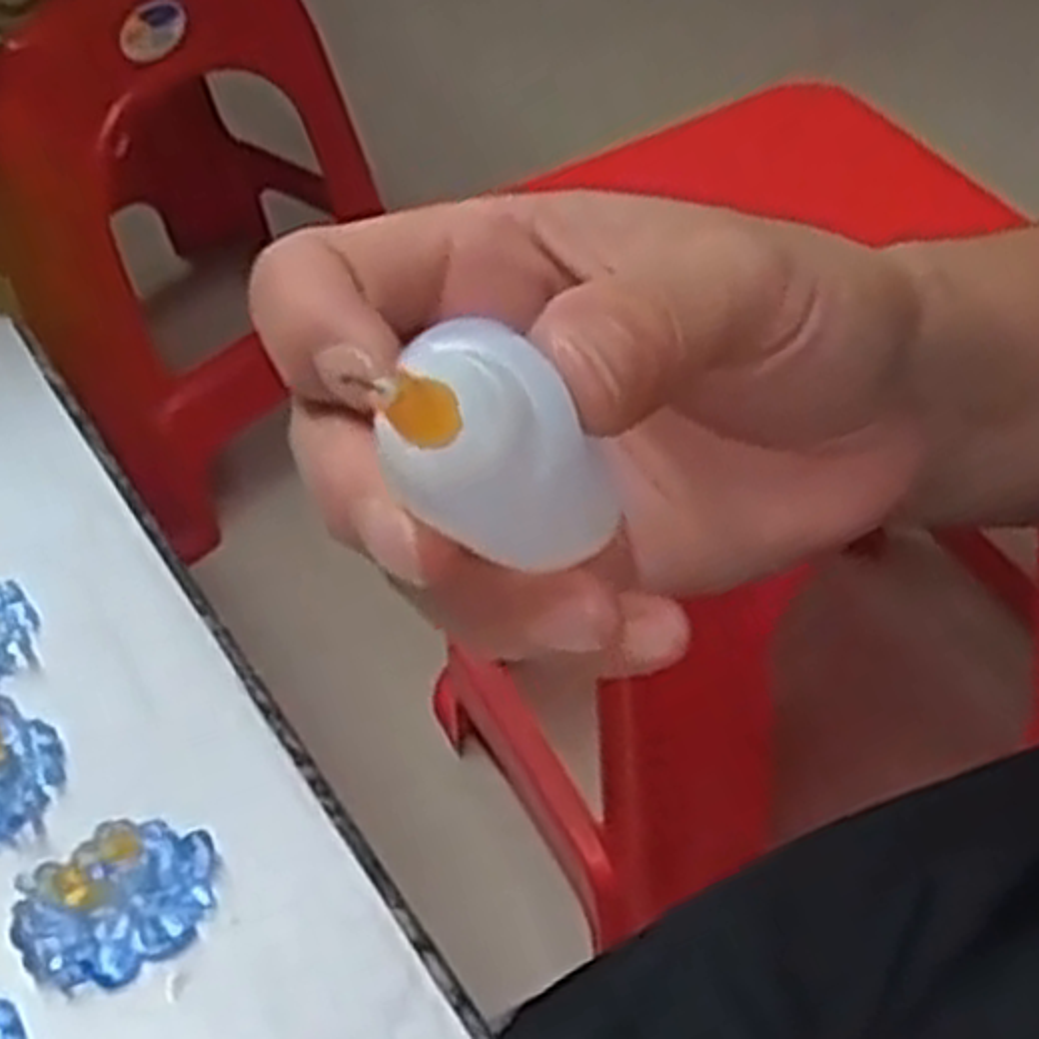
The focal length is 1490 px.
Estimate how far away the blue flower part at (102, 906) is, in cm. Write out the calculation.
Edge pixels: (23, 965), (213, 841)
Physical size ≈ 4.3 cm
Size in the image = √((213 − 23)² + (965 − 841)²) = 227 px
Depth = focal length × physical size / size in the image = 1490 × 4.3 / 227 = 28.2 cm
